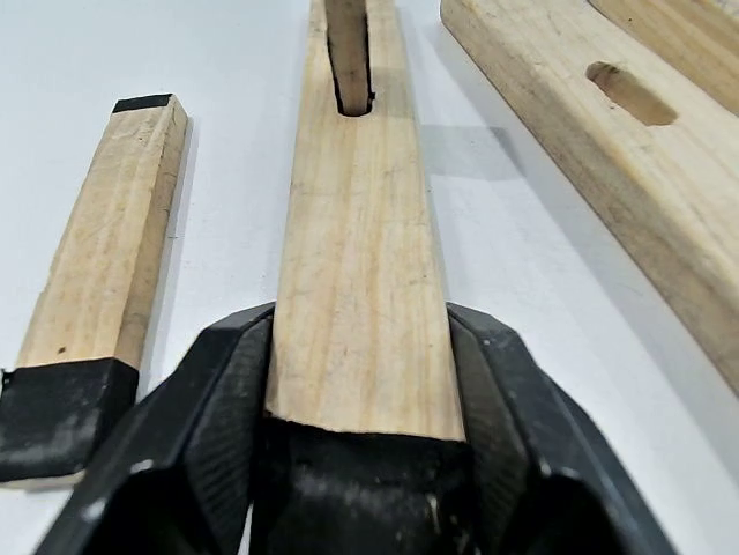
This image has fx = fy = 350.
Nearer to camera: the surface at (710,50), or the leg near (352,290)? Return JSON. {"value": "leg near (352,290)"}
Distance, the surface at (206,266) to the leg near (352,290)? (in mm) Return JSON. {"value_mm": 52}
How much distance lies between the surface at (710,50) and the surface at (38,426), point to point? (in mm) Return JSON. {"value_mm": 240}
Can you estimate how far the surface at (379,528) is from the surface at (510,365)? (in mm) Return JSON. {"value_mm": 37}
does the surface at (360,267) sit closer to the lens than the surface at (379,528) does
Return JSON. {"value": false}
depth from camera for the surface at (510,365)
(in mm) Return JSON. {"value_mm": 64}
Figure out whether the surface at (38,426) or the surface at (637,286) is nearer the camera. Return JSON. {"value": "surface at (38,426)"}
